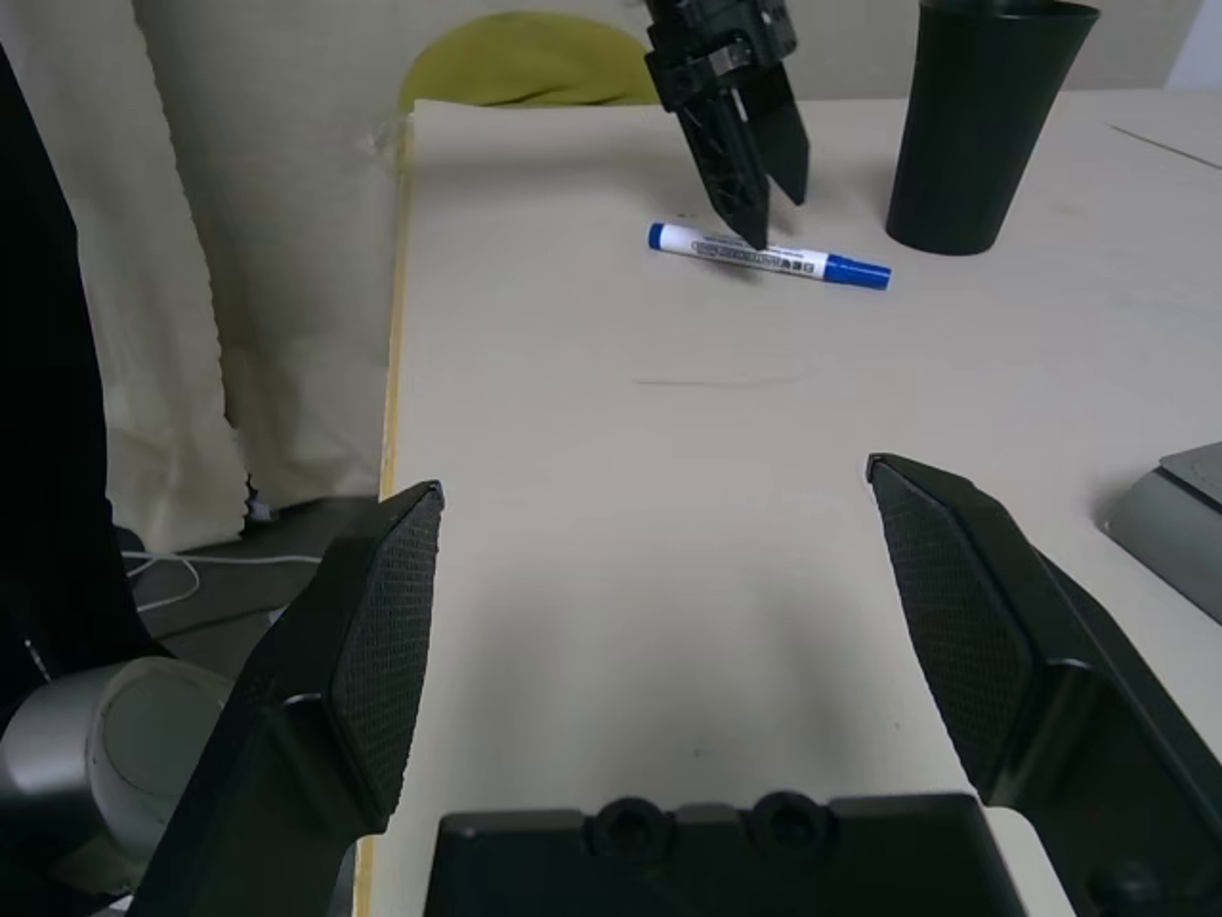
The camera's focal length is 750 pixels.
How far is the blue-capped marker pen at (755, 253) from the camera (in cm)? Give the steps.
Real span ≈ 11.8 cm
Endpoints: (649, 234), (889, 278)
Apparent span = √((889 − 649)² + (278 − 234)²) = 244 px
Distance = focal length × real span / apparent span = 750 × 11.8 / 244 = 36.3 cm
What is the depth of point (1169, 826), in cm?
6.5
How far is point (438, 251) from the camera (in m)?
0.374
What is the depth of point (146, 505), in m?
1.009
